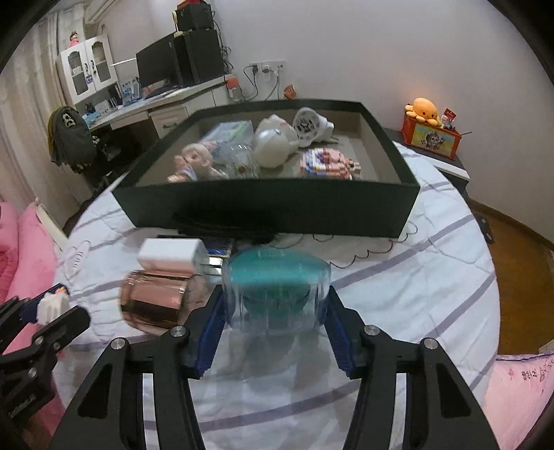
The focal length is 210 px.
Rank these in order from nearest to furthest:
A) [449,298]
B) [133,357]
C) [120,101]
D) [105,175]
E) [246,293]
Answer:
1. [133,357]
2. [246,293]
3. [449,298]
4. [105,175]
5. [120,101]

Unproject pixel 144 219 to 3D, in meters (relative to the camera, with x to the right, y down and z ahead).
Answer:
(-0.135, -0.019, 0.195)

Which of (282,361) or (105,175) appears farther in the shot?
(105,175)

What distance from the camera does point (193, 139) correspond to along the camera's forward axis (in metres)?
0.316

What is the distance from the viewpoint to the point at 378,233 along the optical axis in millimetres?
164

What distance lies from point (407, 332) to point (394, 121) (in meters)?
1.352

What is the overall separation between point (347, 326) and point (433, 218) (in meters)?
0.169

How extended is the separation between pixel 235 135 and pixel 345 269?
0.213 m

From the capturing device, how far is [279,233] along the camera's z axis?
0.181 m

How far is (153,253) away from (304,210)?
116mm

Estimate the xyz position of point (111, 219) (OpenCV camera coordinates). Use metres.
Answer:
(-0.218, -0.024, 0.227)

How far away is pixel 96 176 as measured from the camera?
4.342 ft

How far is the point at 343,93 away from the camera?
1.023m

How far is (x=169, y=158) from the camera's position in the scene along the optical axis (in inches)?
10.27

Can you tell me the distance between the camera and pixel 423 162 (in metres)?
0.236

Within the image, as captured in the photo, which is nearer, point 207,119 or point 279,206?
point 279,206

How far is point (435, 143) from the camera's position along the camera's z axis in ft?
2.664

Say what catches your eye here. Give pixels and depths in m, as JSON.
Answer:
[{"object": "orange plush", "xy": [424, 109], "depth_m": 0.723}, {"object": "doll", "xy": [192, 164], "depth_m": 0.214}, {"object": "black open box", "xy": [270, 208], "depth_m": 0.161}, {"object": "teal insert", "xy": [275, 294], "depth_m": 0.094}, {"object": "white round toy", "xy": [274, 144], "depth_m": 0.213}]
